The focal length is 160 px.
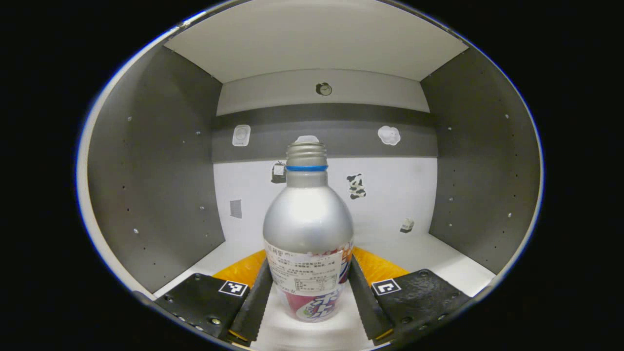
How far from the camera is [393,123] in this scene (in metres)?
0.257

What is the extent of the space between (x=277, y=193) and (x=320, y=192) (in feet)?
0.639

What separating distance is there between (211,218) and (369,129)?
36.2 centimetres

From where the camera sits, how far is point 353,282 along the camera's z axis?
0.087 meters

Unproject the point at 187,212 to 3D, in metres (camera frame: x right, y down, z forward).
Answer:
(-0.204, 0.064, 0.190)

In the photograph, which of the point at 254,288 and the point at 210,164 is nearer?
the point at 254,288

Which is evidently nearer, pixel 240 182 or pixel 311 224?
pixel 311 224

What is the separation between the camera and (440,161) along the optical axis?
247mm

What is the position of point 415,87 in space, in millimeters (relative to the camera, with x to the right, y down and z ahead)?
(247, -245, 246)

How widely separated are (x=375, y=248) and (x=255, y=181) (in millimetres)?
281

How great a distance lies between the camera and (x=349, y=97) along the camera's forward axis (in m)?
0.255

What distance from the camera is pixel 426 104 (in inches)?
9.77

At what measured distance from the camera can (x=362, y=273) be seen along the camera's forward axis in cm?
8.6

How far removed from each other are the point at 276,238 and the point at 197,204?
0.229 m

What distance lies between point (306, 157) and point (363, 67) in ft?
1.044

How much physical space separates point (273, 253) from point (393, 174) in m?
0.263

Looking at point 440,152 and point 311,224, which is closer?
point 311,224

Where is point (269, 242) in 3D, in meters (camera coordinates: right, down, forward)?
(-0.026, 0.045, 0.086)

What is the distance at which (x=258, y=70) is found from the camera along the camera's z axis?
240 mm

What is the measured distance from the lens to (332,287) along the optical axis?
84 millimetres

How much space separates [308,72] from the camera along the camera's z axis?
0.251 metres
